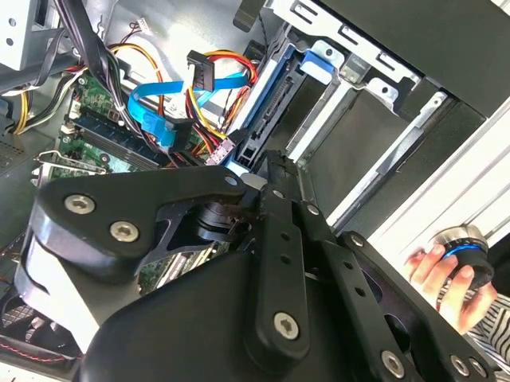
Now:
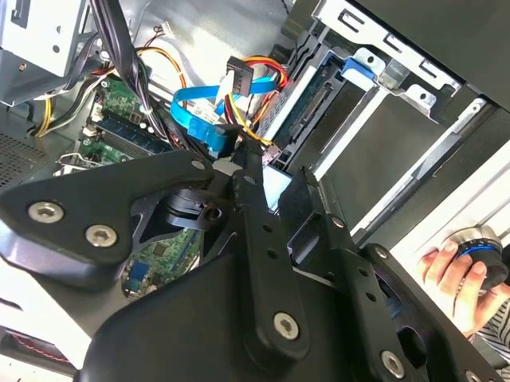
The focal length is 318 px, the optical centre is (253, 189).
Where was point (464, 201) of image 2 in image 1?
[449, 200]
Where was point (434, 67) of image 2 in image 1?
[392, 59]
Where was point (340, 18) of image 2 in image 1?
[293, 9]
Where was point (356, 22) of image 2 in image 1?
[309, 13]
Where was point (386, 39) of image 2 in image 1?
[341, 30]
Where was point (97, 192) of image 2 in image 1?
on the gripper
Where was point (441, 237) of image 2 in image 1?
[427, 236]
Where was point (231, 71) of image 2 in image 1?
[192, 65]
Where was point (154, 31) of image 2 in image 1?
[130, 27]
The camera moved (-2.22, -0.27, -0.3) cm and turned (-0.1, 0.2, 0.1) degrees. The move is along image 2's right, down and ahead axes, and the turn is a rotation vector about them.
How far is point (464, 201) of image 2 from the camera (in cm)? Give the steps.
Match in image 1: (449, 200)
Lens distortion: small
Corrected for the turn = (449, 200) rotated by (0.1, -0.2, -0.1) degrees = (447, 199)
Shift in x = 447 - 464 = -17 px
Pixels from centre = 447 - 253 = 194 px
Depth = (focal length * move right - pixels from centre * move ahead) / shift = (318 * (-2.22) - 194 * (-0.3)) / (-17) = (-705.96 - (-58.2)) / (-17) = -647.76 / (-17) = 38.1 cm
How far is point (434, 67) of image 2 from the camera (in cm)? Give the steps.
Match in image 1: (392, 59)
Lens distortion: small
Corrected for the turn = (392, 59) rotated by (0.1, -0.2, -0.1) degrees = (391, 58)
Shift in x = 391 - 434 = -43 px
Pixels from centre = 391 - 253 = 138 px
Depth = (focal length * move right - pixels from centre * move ahead) / shift = (318 * (-2.22) - 138 * (-0.3)) / (-43) = (-705.96 - (-41.4)) / (-43) = -664.56 / (-43) = 15.5 cm
